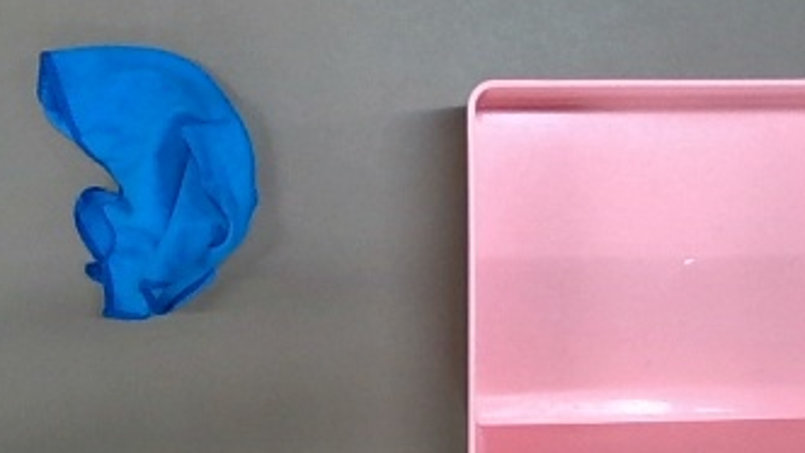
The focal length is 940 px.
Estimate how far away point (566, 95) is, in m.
0.57
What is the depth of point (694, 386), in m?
0.65
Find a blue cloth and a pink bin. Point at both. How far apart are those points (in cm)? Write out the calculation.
Blue cloth: pixel (149, 115), depth ≈ 60.1 cm
Pink bin: pixel (743, 282), depth ≈ 64.0 cm
Offset in the image plane ≈ 40.9 cm
Depth offset = 64.0 − 60.1 = 3.9 cm
Total distance = √(offset in the image plane² + depth offset²) = √(40.9² + 3.9²) = 41.1 cm
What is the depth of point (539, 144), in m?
0.62
